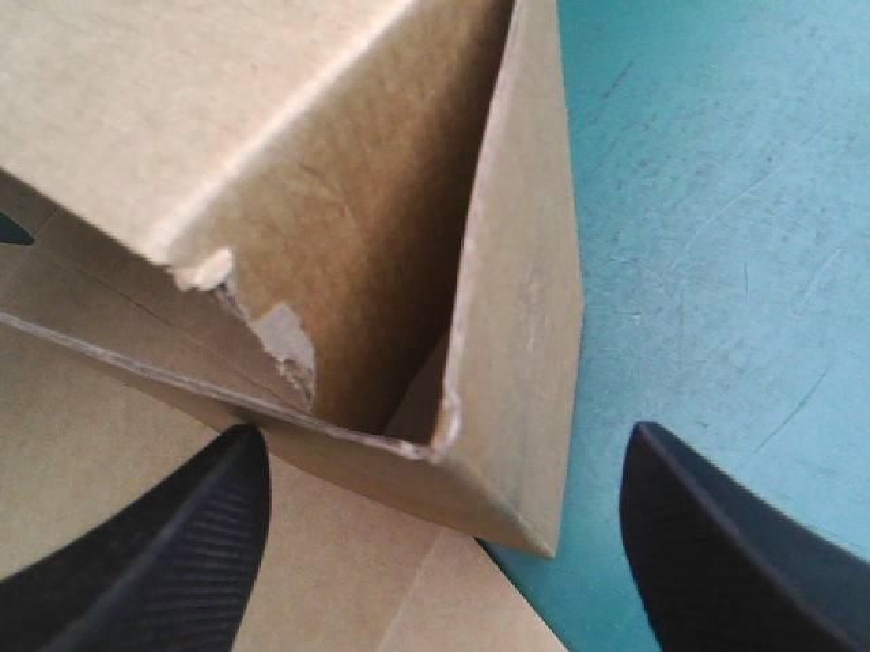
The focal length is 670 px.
Depth aside, aligning with the box at [207, 114] needs a move of 2.8 cm to the left and 6.5 cm up.
The picture puts the box at [207, 114] at a depth of 7.8 cm.
